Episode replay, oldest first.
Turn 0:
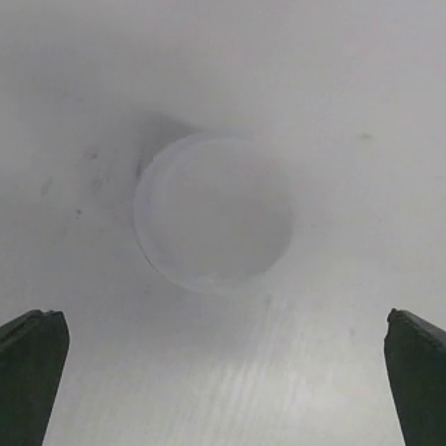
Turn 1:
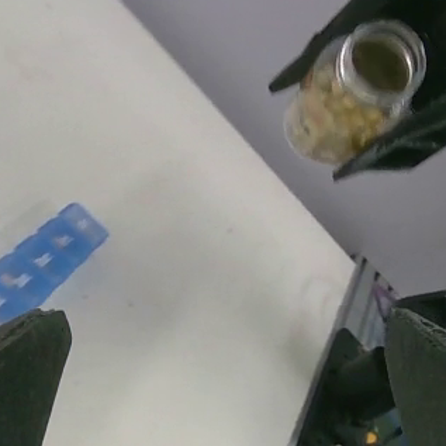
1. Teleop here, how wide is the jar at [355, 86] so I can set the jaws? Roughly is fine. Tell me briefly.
Measured across, the jar at [355, 86] comes to 0.05 m.
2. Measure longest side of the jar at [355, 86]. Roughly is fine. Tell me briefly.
Physically, the jar at [355, 86] is about 0.08 m in length.
